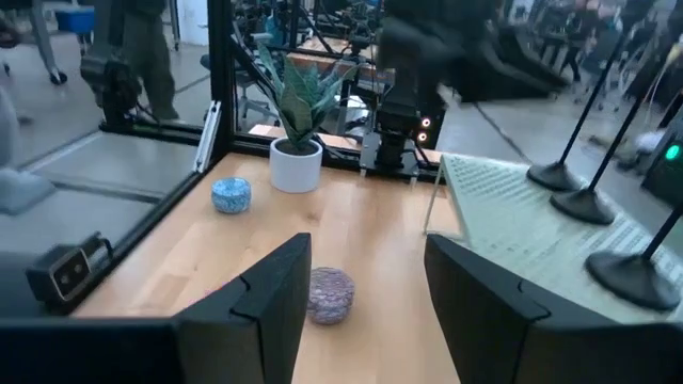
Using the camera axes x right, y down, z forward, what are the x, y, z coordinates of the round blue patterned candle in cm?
(-17.0, 0.1, 54.3)

